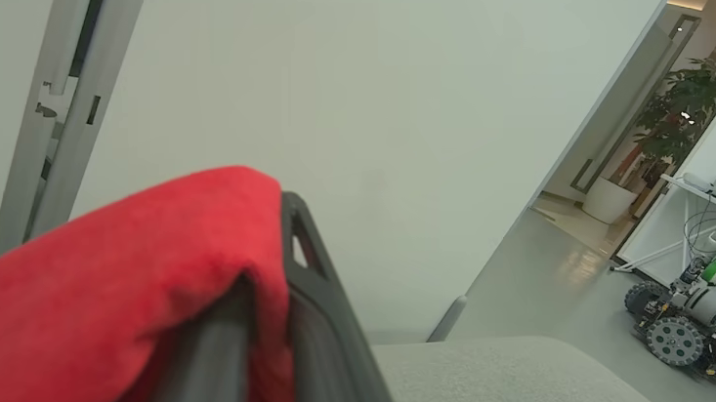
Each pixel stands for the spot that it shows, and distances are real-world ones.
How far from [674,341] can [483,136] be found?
76.82 inches

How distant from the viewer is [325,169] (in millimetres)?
752

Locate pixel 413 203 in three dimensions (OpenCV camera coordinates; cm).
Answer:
(10.0, 0.4, 93.6)

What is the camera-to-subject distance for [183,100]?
1.785 ft

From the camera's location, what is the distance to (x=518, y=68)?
0.895 metres

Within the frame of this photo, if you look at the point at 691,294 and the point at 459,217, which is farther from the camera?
the point at 691,294

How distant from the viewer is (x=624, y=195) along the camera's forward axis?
13.923 ft

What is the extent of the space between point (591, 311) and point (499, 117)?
204.1 centimetres

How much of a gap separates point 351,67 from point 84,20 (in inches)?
14.01

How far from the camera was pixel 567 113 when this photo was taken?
42.51 inches

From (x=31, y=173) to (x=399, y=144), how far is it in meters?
0.554

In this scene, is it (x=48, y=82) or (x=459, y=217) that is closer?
(x=48, y=82)

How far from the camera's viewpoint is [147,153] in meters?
0.553

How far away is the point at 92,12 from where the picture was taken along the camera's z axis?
43.5 cm

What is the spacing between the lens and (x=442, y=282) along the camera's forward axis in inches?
46.22

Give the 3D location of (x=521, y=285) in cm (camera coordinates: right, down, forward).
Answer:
(76.1, 40.0, 254.0)

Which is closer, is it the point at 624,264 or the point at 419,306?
the point at 419,306

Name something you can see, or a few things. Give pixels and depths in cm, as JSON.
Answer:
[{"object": "lit doorway", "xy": [702, 40], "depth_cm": 404.4}]
